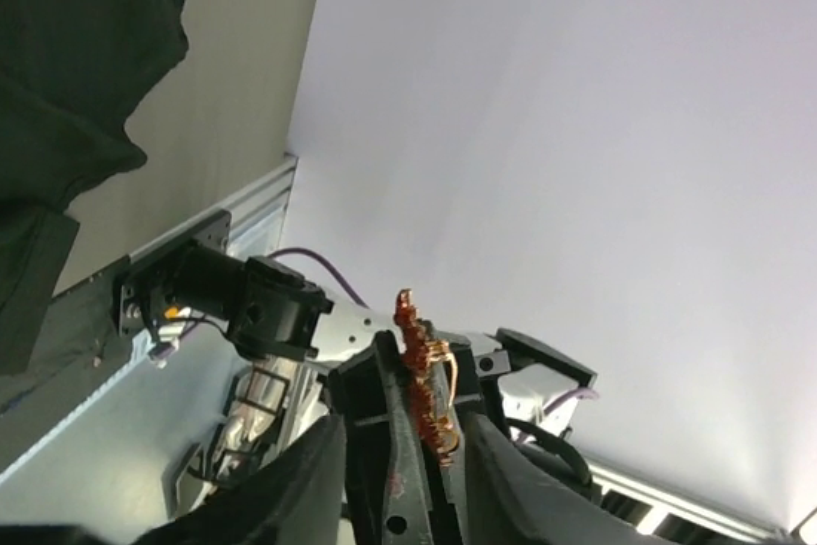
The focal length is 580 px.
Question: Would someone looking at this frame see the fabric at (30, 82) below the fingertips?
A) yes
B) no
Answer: B

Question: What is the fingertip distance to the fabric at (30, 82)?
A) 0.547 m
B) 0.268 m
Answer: B

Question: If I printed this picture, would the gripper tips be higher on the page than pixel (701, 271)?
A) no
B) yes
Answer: A

